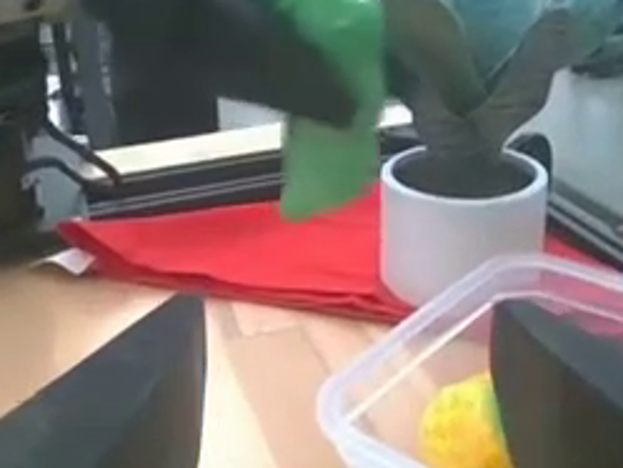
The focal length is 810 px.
Along the camera's viewing axis, the spot at pixel x=614, y=126 is 3.163 m out.
The z-distance from the camera to the spot at pixel x=419, y=456 is 0.353 m.
Looking through the camera, the spot at pixel x=566, y=236 is about 0.552 m away.
The spot at pixel x=561, y=346 has a depth from the camera of 0.091 m.
Judging by eye, the spot at pixel x=246, y=386 is 0.436 m from the camera.
The z-distance from the camera to the spot at pixel x=141, y=254 is 0.542 m.
